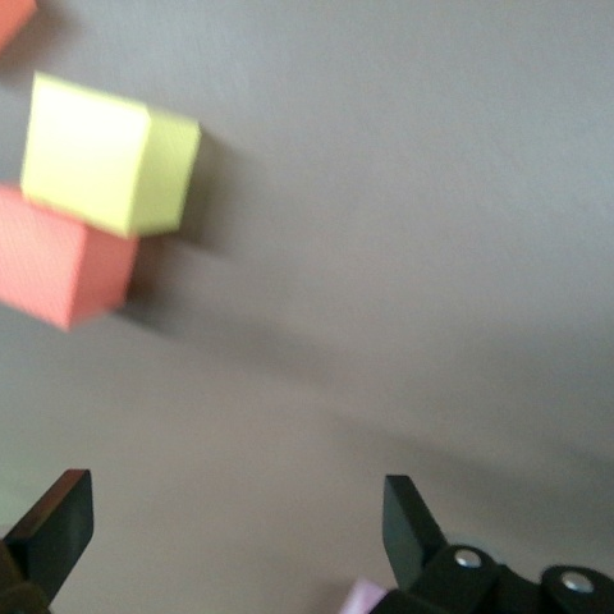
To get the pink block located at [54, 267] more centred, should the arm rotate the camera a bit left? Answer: yes
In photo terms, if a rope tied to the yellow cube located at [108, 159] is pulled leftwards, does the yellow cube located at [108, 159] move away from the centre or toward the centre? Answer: away from the centre
